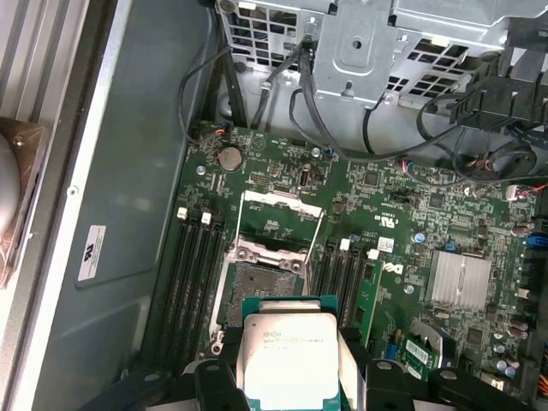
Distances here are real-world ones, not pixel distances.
**Question:** How far do you reckon the spot at pixel (84, 212) is from the spot at pixel (545, 334)? Use a full sentence.
**Answer:** The straight-line distance between the spot at pixel (84, 212) and the spot at pixel (545, 334) is 341 mm.

**Question:** What is the distance between the camera and the spot at pixel (390, 32)? Use a full sentence.
**Answer:** From the viewpoint of this photo, the spot at pixel (390, 32) is 218 mm away.

**Question:** What distance is the spot at pixel (84, 212) from the camera at? Use a full sentence.
**Answer:** From the viewpoint of this photo, the spot at pixel (84, 212) is 169 mm away.

**Question:** Can you tell how far the spot at pixel (545, 334) is from the camera? Use a full sentence.
**Answer:** The distance from the camera to the spot at pixel (545, 334) comes out to 267 mm.

**Question:** Answer this for the image: the spot at pixel (168, 60) closer to the camera than the spot at pixel (239, 207)? Answer yes or no.
**Answer:** yes

